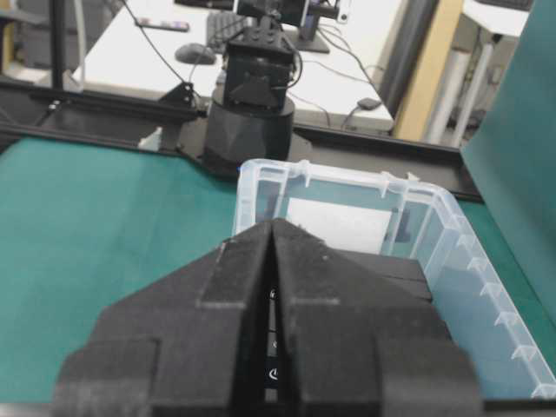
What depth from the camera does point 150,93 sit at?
3.604 feet

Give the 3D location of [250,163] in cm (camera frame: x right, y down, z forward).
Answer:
(-2.2, -5.0, 52.7)

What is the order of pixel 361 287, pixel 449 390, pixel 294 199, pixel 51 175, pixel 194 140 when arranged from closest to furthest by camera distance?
pixel 449 390 < pixel 361 287 < pixel 294 199 < pixel 51 175 < pixel 194 140

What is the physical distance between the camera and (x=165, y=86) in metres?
1.122

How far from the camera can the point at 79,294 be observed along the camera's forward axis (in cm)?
54.1

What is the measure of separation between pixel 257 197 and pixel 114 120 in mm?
470

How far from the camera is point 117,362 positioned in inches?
3.11

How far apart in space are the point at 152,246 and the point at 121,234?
0.042 m

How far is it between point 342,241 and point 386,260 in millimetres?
66

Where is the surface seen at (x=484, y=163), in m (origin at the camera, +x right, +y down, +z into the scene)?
(0.315, -0.081, 0.847)

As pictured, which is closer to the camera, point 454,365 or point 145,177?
point 454,365

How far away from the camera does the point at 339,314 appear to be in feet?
0.291

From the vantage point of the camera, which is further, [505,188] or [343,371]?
[505,188]

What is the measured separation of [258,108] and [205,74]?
475 millimetres

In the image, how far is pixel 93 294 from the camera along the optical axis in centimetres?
54.4

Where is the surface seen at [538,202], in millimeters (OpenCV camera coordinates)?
(318, -18, 679)

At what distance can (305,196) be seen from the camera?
53.5 centimetres

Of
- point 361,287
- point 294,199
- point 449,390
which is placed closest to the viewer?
point 449,390

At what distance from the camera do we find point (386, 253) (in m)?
0.557

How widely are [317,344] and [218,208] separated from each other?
0.642 metres

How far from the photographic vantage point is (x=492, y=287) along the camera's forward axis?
42.8 centimetres

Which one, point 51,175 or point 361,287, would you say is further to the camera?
point 51,175

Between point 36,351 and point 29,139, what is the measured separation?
0.430 m
